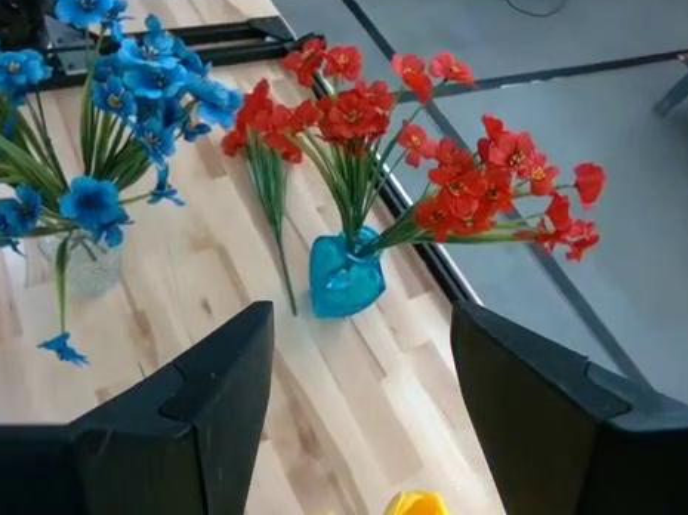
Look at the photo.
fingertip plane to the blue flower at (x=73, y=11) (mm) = 226
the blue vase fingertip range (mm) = 373
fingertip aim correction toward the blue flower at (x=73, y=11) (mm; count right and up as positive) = [-167, 86]
